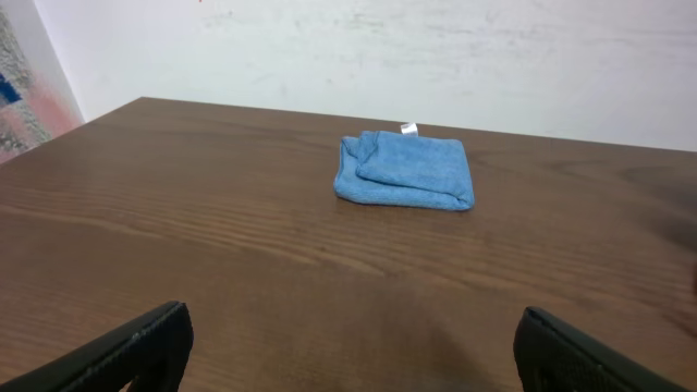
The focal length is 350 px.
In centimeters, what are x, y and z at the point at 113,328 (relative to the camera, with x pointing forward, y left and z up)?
(26.8, 18.2, -10.0)

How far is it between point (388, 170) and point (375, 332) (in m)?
0.200

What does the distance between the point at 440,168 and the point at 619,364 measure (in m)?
0.369

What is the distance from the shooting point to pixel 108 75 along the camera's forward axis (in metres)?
0.713

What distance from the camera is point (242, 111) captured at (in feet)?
2.118

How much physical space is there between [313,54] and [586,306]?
530 millimetres

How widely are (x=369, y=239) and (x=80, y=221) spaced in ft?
1.016

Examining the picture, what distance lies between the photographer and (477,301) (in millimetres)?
297

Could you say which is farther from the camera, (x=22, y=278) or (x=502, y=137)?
(x=502, y=137)

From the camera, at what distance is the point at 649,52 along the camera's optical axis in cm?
50.4

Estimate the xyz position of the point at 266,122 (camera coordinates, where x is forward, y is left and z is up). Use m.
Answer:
(0.608, 0.146, 0.128)

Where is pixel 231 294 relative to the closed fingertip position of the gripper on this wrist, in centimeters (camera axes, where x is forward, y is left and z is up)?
(20.3, 10.0, -4.9)

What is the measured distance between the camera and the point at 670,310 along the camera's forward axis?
290 mm

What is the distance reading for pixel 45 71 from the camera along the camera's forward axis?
0.720 meters

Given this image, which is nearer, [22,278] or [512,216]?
[22,278]

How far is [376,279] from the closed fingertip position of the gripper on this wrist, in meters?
0.224

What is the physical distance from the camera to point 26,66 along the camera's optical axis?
696mm

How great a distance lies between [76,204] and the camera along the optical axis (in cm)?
40.0

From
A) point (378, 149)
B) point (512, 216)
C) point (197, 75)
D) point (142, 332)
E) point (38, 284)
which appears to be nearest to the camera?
point (142, 332)

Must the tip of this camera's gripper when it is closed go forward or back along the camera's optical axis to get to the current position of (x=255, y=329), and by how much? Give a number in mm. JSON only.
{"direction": "forward", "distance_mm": 175}

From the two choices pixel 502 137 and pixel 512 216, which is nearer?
pixel 512 216

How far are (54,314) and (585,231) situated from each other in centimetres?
49.8

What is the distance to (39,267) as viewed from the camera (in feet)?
1.044

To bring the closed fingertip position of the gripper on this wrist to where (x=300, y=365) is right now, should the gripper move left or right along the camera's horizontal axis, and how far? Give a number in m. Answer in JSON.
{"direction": "left", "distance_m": 0.035}

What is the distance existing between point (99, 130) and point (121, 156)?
0.124 m

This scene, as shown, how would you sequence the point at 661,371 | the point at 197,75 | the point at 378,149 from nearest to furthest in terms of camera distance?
the point at 661,371
the point at 378,149
the point at 197,75

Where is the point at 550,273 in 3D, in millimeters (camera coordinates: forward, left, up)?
(323, -183, -71)
